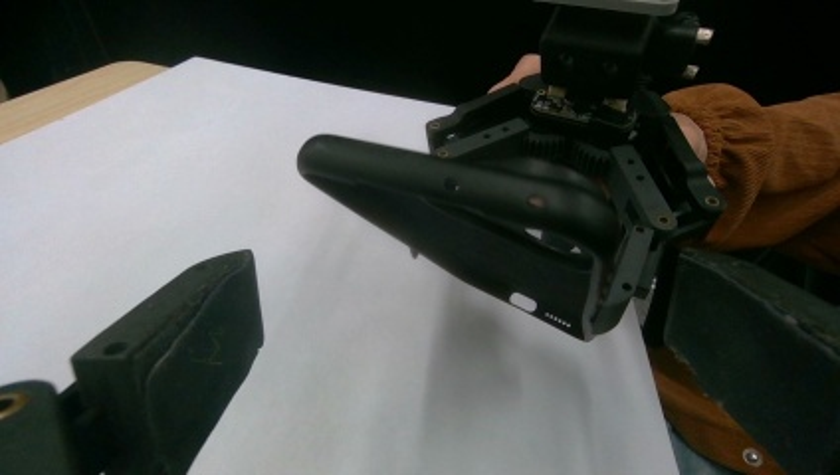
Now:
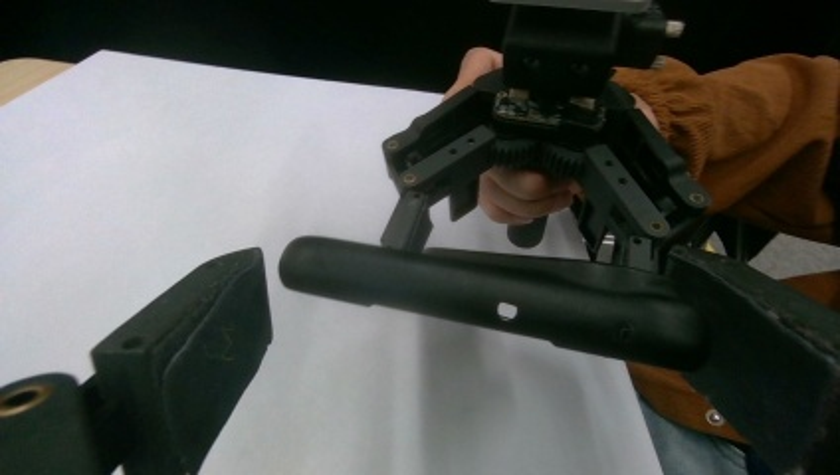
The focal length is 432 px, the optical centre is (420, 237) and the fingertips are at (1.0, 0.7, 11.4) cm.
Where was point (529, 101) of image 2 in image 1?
[565, 100]
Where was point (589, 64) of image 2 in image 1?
[618, 64]
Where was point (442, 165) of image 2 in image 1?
[475, 146]
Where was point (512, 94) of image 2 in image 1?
[550, 91]
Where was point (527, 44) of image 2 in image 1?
[563, 42]
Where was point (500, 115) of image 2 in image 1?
[535, 109]
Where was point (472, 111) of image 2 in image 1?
[513, 106]
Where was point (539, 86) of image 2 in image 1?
[574, 84]
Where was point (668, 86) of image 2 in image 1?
[725, 112]
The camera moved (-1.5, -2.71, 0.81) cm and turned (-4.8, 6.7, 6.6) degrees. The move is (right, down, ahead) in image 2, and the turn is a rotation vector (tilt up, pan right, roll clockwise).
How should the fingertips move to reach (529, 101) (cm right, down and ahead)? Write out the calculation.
Same point in image 1: (565, 100)
Lens distortion: small
Without the rotation = (565, 100) rotated by (4.8, -6.7, -6.6) degrees = (496, 51)
Disparity in y = 51 − 101 = -50 px
Pixels from centre = 51 − 237 = -186 px
Depth = (focal length × move down − pixels from centre × move ahead) / disparity = (432 × (-2.71) − (-186) × 0.81) / (-50) = (-1170.72 − (-150.66)) / (-50) = -1020.06 / (-50) = 20.4 cm
Right of the camera = (x − centre x) × depth / focal length = (529 − 420) × 20.4 / 432 = 5.1 cm
Down from the camera = (y − centre y) × depth / focal length = (101 − 237) × 20.4 / 432 = -6.4 cm
From the fingertips = (right, down, depth) − fingertips = (5.1, -6.4, 20.4) − (1.0, 0.7, 11.4) = (4.1, -7.1, 9.0) cm
Between the fingers? no
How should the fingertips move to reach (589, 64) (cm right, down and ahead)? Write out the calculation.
Same point in image 1: (618, 64)
Lens distortion: small
Without the rotation = (618, 64) rotated by (4.8, -6.7, -6.6) degrees = (543, 10)
Disparity in y = 10 − 64 = -54 px
Pixels from centre = 10 − 237 = -227 px
Depth = (focal length × move down − pixels from centre × move ahead) / disparity = (432 × (-2.71) − (-227) × 0.81) / (-54) = (-1170.72 − (-183.87)) / (-54) = -986.85 / (-54) = 18.3 cm
Right of the camera = (x − centre x) × depth / focal length = (589 − 420) × 18.3 / 432 = 7.2 cm
Down from the camera = (y − centre y) × depth / focal length = (64 − 237) × 18.3 / 432 = -7.3 cm
From the fingertips = (right, down, depth) − fingertips = (7.2, -7.3, 18.3) − (1.0, 0.7, 11.4) = (6.2, -8.0, 6.9) cm
Between the fingers? no
